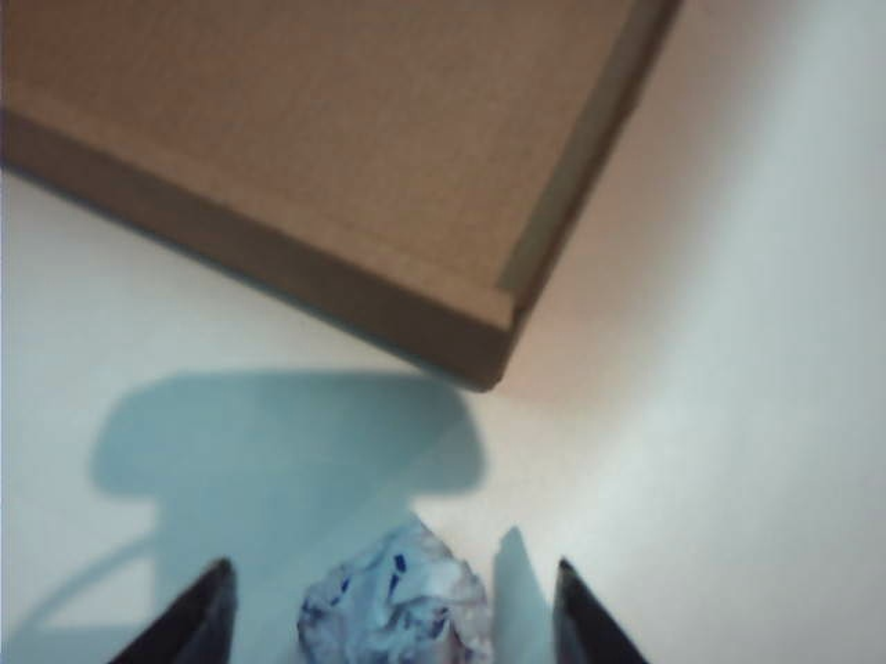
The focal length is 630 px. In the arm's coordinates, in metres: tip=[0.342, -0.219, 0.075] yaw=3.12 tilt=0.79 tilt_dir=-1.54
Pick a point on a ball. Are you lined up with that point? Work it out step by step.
Ball: at (398, 610)
Where the gripper would land, going straight down: (410, 571)
Gap right in the image ≈ -0.002 m
Gap up in the image ≈ -0.006 m
Image right, in the arm's axes = (cos(yaw), sin(yaw)) = (cos(3.12), sin(3.12)) = (-1.000, 0.022)
Image up, in the arm's axes = (-sin(yaw), cos(yaw)) = (-0.022, -1.000)
Move = gap right × image right + gap up × image up = -0.002 × (-1.000, 0.022) + (-0.006) × (-0.022, -1.000) = (0.002, 0.006) m
Goal = tip + move = (0.342, -0.219) + (0.002, 0.006) = (0.344, -0.213) m
Distance to move = √(0.002² + 0.006²) = 0.006 m
Lined up (within 0.02 m)? 0.006 < 0.02, so yes
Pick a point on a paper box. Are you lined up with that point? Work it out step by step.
Paper box: at (416, 234)
Where the gripper would land, going straight down: (410, 571)
Gap right in the image ≈ -0.003 m
Gap up in the image ≈ 0.074 m
Image right, in the arm's axes = (cos(yaw), sin(yaw)) = (cos(3.12), sin(3.12)) = (-1.000, 0.022)
Image up, in the arm's axes = (-sin(yaw), cos(yaw)) = (-0.022, -1.000)
Move = gap right × image right + gap up × image up = -0.003 × (-1.000, 0.022) + 0.074 × (-0.022, -1.000) = (0.001, -0.074) m
Goal = tip + move = (0.342, -0.219) + (0.001, -0.074) = (0.343, -0.293) m
Distance to move = √(0.001² + (-0.074)²) = 0.074 m
Lined up (within 0.02 m)? 0.074 ≥ 0.02, so no
